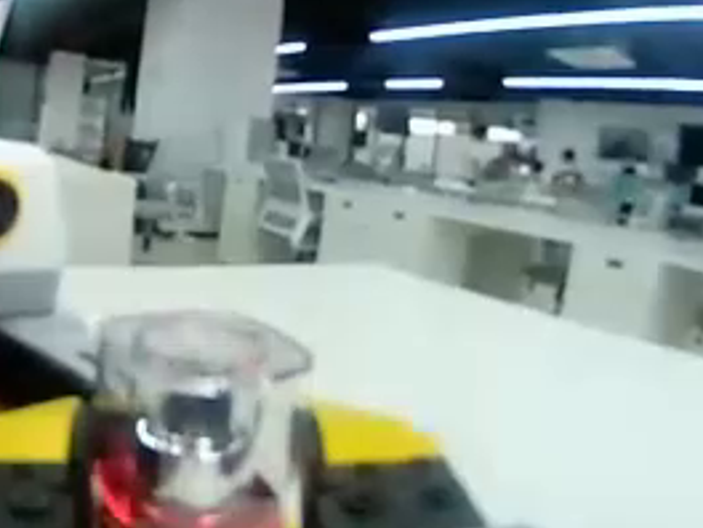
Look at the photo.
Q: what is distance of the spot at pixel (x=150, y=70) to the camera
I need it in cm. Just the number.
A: 483.1
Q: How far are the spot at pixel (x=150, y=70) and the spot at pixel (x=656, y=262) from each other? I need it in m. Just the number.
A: 4.625
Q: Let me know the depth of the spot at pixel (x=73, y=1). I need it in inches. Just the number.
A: 177.5
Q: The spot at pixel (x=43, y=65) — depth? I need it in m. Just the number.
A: 4.653
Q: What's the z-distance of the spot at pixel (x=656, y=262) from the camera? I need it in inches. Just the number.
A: 75.2
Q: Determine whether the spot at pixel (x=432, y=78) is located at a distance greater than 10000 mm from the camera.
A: nope
